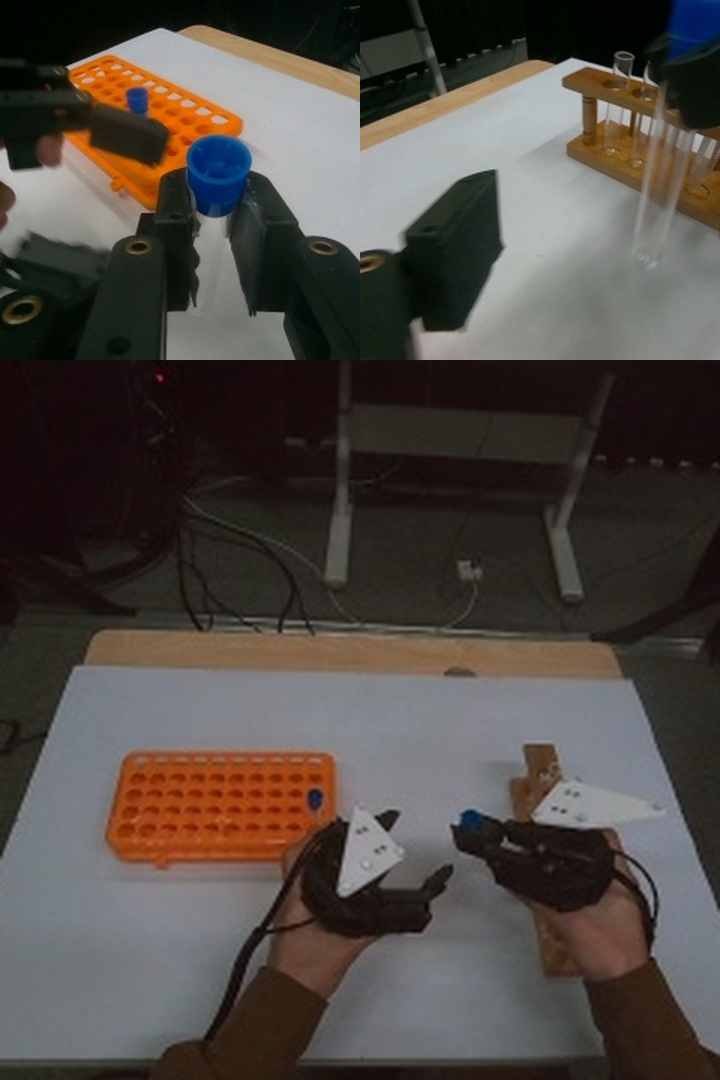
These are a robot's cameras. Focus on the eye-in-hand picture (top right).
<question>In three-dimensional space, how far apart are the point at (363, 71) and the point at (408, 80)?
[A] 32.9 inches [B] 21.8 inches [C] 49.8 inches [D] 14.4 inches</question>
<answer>B</answer>
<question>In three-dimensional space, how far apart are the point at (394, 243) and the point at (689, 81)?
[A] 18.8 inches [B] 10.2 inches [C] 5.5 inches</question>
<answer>B</answer>
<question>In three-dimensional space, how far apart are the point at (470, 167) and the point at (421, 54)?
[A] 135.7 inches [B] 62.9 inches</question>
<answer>B</answer>
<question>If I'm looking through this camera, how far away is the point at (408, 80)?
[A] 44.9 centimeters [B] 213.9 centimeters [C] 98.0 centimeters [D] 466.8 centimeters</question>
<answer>B</answer>
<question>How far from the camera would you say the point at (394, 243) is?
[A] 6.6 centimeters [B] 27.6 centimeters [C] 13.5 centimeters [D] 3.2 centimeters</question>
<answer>B</answer>
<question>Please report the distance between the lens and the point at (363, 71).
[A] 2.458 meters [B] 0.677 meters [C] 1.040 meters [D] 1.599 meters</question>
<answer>D</answer>
